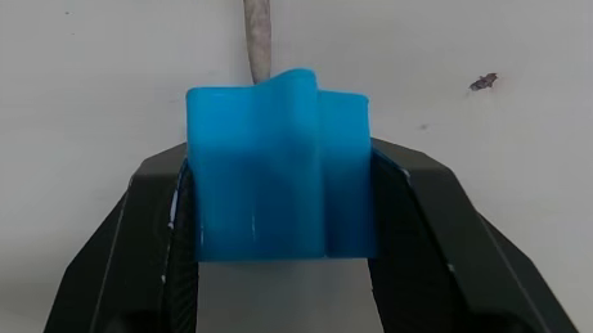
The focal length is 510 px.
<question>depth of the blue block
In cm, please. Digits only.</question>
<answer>8.1</answer>
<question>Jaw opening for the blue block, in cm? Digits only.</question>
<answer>2.9</answer>
